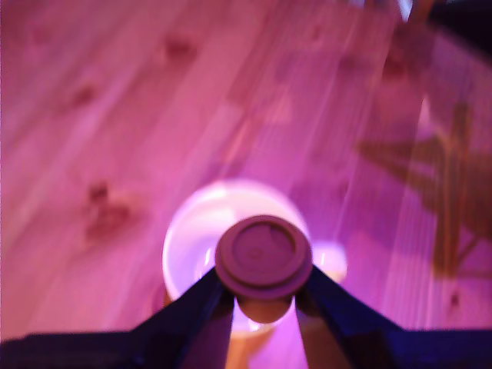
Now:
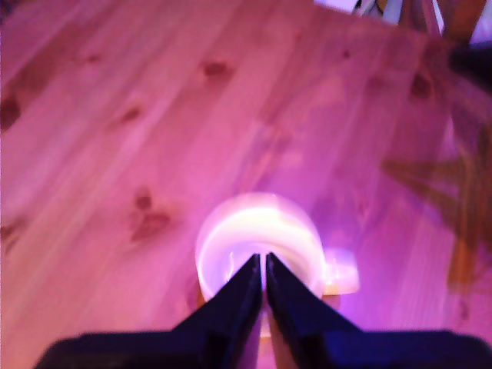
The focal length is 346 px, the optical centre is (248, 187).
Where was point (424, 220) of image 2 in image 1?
[406, 202]
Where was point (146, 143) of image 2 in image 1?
[100, 129]
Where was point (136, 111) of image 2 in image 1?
[89, 94]
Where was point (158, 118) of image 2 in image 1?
[114, 101]
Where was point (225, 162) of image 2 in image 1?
[192, 148]
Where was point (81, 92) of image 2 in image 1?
[24, 75]
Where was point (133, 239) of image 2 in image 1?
[87, 238]
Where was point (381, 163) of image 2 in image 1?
[358, 145]
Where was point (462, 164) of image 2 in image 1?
[439, 144]
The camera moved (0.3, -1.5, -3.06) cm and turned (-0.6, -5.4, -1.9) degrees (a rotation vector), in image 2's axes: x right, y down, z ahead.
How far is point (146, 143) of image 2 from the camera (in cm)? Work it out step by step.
In image 1: (100, 129)
Lens distortion: small
Corrected for the turn = (100, 129) rotated by (0.6, 5.4, 1.9) degrees = (139, 123)
Disparity in y = 123 − 143 = -20 px
Pixels from centre = 123 − 187 = -64 px
Depth = (focal length × move down − pixels from centre × move ahead) / disparity = (346 × (-1.5) − (-64) × (-3.06)) / (-20) = (-519 − 195.84) / (-20) = -714.84 / (-20) = 35.7 cm
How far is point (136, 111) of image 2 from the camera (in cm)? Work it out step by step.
In image 1: (89, 94)
Lens distortion: small
Corrected for the turn = (89, 94) rotated by (0.6, 5.4, 1.9) degrees = (130, 89)
Disparity in y = 89 − 111 = -22 px
Pixels from centre = 89 − 187 = -98 px
Depth = (focal length × move down − pixels from centre × move ahead) / disparity = (346 × (-1.5) − (-98) × (-3.06)) / (-22) = (-519 − 299.88) / (-22) = -818.88 / (-22) = 37.2 cm
